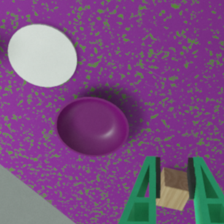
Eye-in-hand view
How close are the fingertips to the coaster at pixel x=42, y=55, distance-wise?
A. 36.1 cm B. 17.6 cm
A. 36.1 cm
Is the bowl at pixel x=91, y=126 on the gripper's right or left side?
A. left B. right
A. left
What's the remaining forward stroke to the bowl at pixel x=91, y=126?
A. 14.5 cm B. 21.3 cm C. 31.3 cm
C. 31.3 cm
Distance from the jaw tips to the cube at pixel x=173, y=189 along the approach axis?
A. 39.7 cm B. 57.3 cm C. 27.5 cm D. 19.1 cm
C. 27.5 cm
